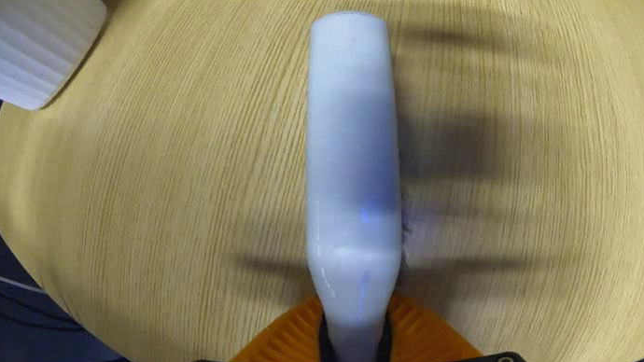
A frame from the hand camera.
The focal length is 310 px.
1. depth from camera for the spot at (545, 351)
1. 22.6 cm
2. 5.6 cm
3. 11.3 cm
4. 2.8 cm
3
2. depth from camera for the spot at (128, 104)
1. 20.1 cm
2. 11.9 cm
1
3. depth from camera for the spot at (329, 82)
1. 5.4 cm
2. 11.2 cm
2
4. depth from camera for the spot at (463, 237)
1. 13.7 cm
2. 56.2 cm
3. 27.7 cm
1
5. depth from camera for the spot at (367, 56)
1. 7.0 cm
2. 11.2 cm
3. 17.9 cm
2
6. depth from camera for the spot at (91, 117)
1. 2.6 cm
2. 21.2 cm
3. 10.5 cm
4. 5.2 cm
2
